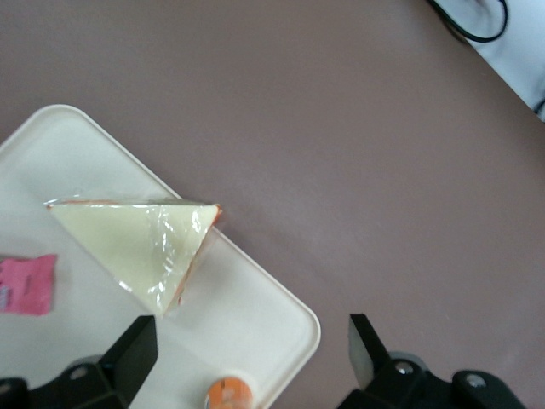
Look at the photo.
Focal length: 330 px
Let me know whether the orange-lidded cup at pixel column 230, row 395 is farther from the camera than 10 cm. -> yes
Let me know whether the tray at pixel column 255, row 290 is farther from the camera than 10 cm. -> yes
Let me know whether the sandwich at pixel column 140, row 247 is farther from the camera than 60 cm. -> no
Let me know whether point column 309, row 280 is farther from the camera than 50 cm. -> no
